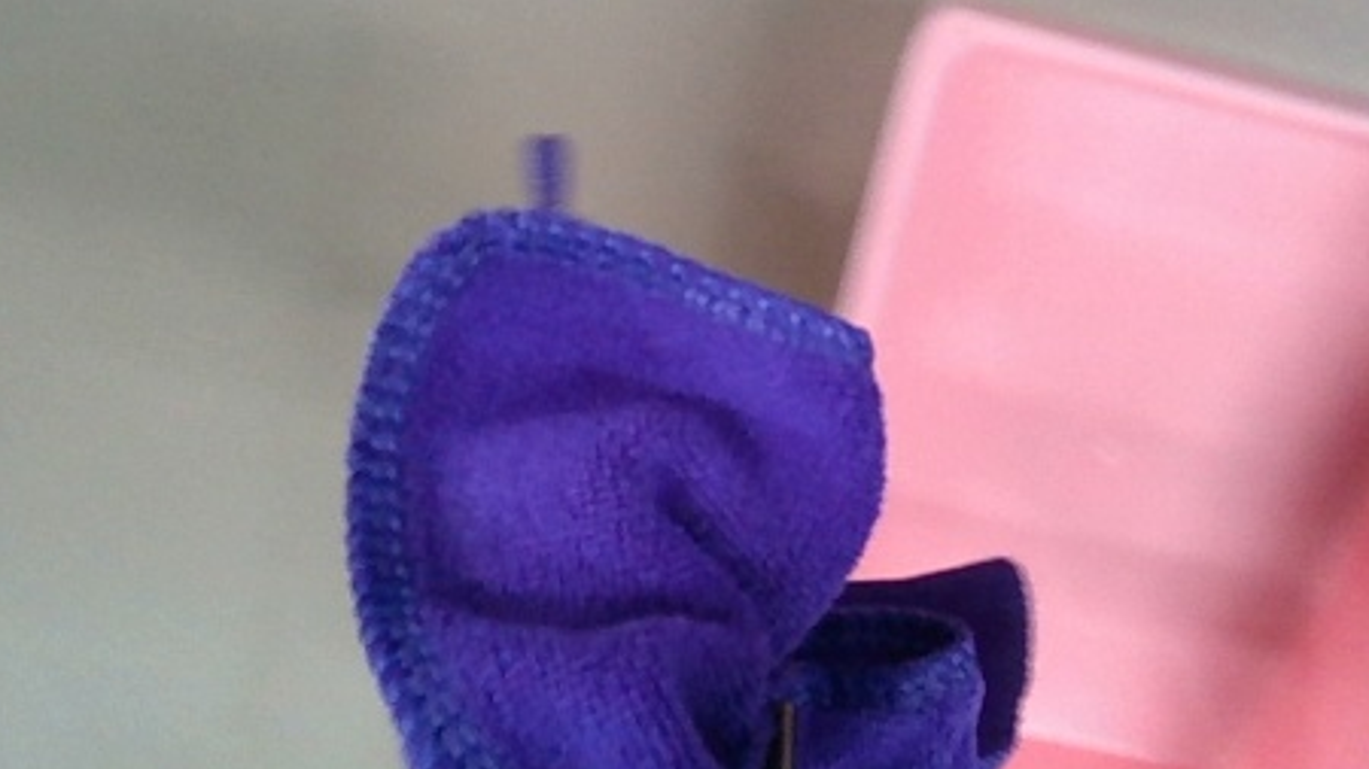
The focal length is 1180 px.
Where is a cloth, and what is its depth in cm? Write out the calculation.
Pixel: (619, 445)
Edge pixels: (406, 749), (880, 452)
Size in pixels = √((880 - 406)² + (749 - 452)²) = 559 px
Physical size ≈ 6.4 cm
Distance from the camera = focal length × physical size / size in pixels = 1180 × 6.4 / 559 = 13.5 cm
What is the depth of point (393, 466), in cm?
13.2
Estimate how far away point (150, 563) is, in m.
0.51
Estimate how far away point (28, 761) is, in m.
0.56
